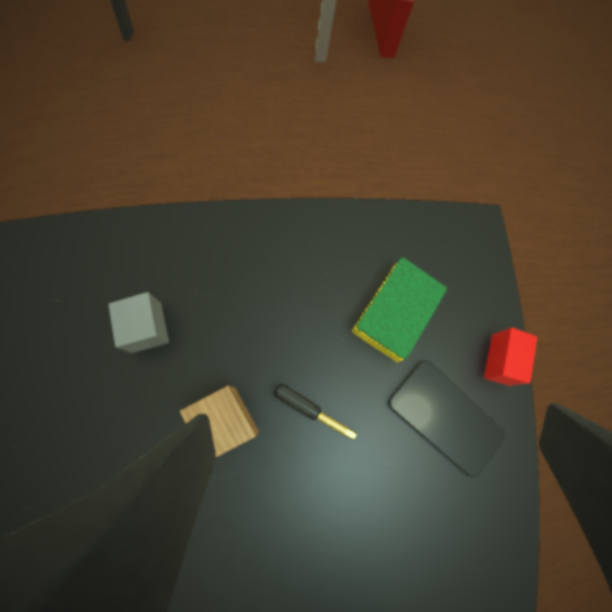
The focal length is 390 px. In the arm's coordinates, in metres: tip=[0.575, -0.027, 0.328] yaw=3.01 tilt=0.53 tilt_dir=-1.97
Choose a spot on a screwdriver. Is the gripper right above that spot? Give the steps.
Screwdriver: pixel (308, 409)
Spot straight below the gripper: (309, 410)
Gap right in the image ≈ 0.000 m
Gap up in the image ≈ 0.001 m
Image right, in the arm's axes = (cos(yaw), sin(yaw)) = (cos(3.01), sin(3.01)) = (-0.991, 0.131)
Image up, in the arm's axes = (-sin(yaw), cos(yaw)) = (-0.131, -0.991)
Move = gap right · image right + gap up · image up = 0.000 · (-0.991, 0.131) + 0.001 · (-0.131, -0.991) = (0.000, -0.001) m
Goal = tip + move = (0.575, -0.027) + (0.000, -0.001) = (0.575, -0.028) m
Length of the move = √(0.000² + (-0.001)²) = 0.001 m
Lined up (within 0.02 m)? 0.001 < 0.02, so yes
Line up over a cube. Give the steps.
Cube: pixel (225, 419)
Spot straight below the gripper: (309, 410)
Gap right in the image ≈ -0.078 m
Gap up in the image ≈ -0.009 m
Image right, in the arm's axes = (cos(yaw), sin(yaw)) = (cos(3.01), sin(3.01)) = (-0.991, 0.131)
Image up, in the arm's axes = (-sin(yaw), cos(yaw)) = (-0.131, -0.991)
Move = gap right · image right + gap up · image up = -0.078 · (-0.991, 0.131) + (-0.009) · (-0.131, -0.991) = (0.078, -0.001) m
Goal = tip + move = (0.575, -0.027) + (0.078, -0.001) = (0.653, -0.028) m
Length of the move = √(0.078² + (-0.001)²) = 0.078 m
Lined up before moving (within 0.02 m)? 0.078 ≥ 0.02, so no
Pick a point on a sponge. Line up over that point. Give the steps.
Sponge: pixel (399, 311)
Spot straight below the gripper: (309, 410)
Gap right in the image ≈ 0.094 m
Gap up in the image ≈ 0.100 m
Image right, in the arm's axes = (cos(yaw), sin(yaw)) = (cos(3.01), sin(3.01)) = (-0.991, 0.131)
Image up, in the arm's axes = (-sin(yaw), cos(yaw)) = (-0.131, -0.991)
Move = gap right · image right + gap up · image up = 0.094 · (-0.991, 0.131) + 0.100 · (-0.131, -0.991) = (-0.106, -0.087) m
Goal = tip + move = (0.575, -0.027) + (-0.106, -0.087) = (0.469, -0.114) m
Length of the move = √((-0.106)² + (-0.087)²) = 0.137 m
Lined up before moving (within 0.02 m)? 0.137 ≥ 0.02, so no
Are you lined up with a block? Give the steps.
Block: pixel (510, 358)
Spot straight below the gripper: (309, 410)
Gap right in the image ≈ 0.216 m
Gap up in the image ≈ 0.047 m
Image right, in the arm's axes = (cos(yaw), sin(yaw)) = (cos(3.01), sin(3.01)) = (-0.991, 0.131)
Image up, in the arm's axes = (-sin(yaw), cos(yaw)) = (-0.131, -0.991)
Move = gap right · image right + gap up · image up = 0.216 · (-0.991, 0.131) + 0.047 · (-0.131, -0.991) = (-0.220, -0.018) m
Goal = tip + move = (0.575, -0.027) + (-0.220, -0.018) = (0.355, -0.045) m
Length of the move = √((-0.220)² + (-0.018)²) = 0.221 m
Lined up (within 0.02 m)? 0.221 ≥ 0.02, so no
